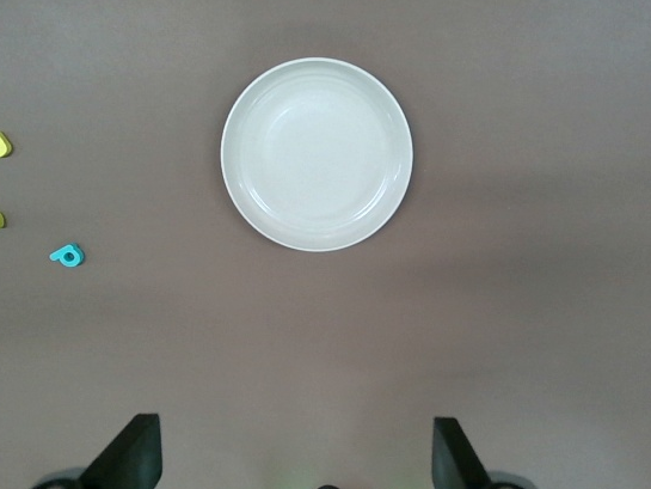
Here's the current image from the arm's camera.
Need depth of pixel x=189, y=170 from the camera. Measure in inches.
~20.0 in.
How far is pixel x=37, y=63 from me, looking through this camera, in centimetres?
~47.1 cm.
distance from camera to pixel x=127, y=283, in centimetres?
~54.7 cm.
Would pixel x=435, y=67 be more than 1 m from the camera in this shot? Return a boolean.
False
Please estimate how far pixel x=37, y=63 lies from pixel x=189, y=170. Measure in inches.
~7.0 in.
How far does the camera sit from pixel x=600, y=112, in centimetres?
~49.6 cm.
